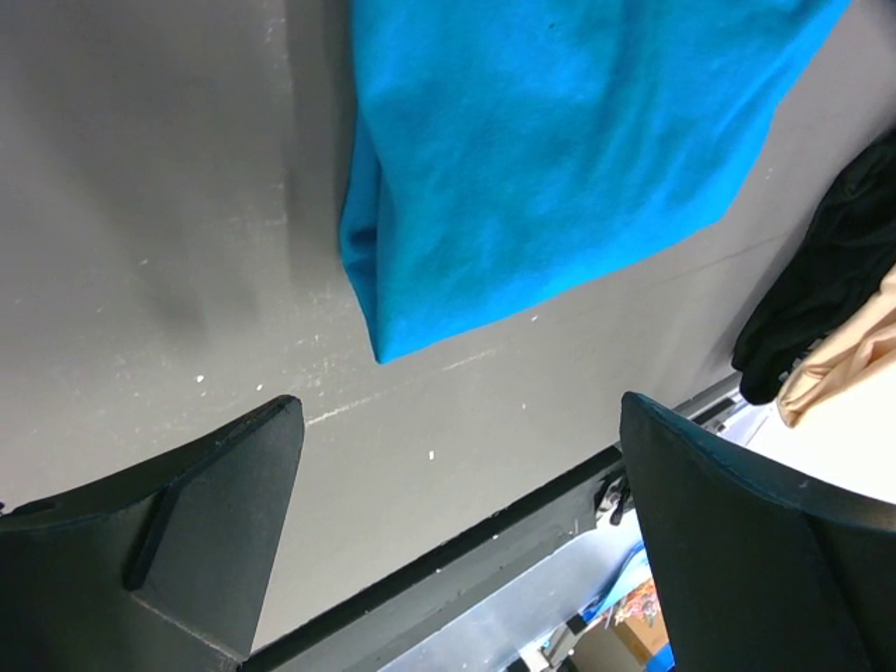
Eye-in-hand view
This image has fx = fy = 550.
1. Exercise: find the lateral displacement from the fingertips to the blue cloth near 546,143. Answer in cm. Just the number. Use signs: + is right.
+2.4
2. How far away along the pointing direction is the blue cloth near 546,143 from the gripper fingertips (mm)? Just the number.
58
